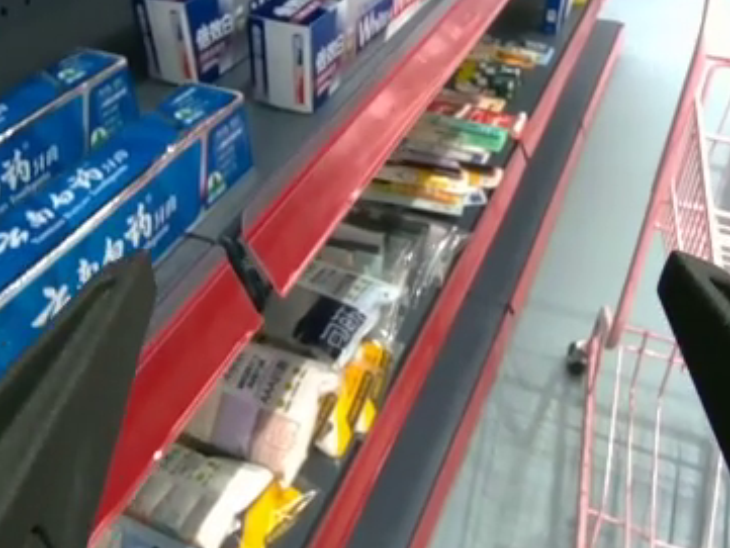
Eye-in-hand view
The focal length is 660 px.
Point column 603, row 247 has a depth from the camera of 1.72 meters.
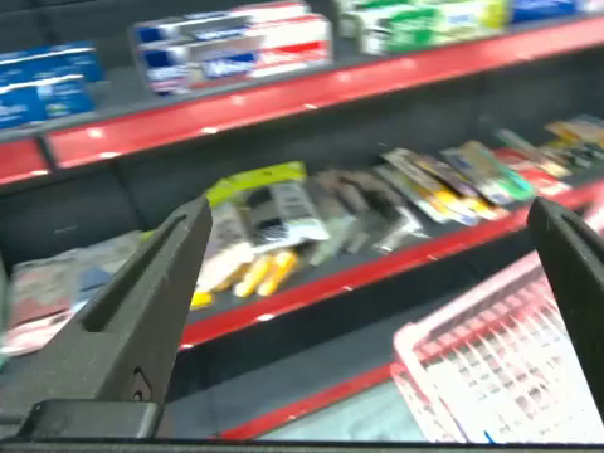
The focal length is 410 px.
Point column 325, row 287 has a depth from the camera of 0.83 meters.
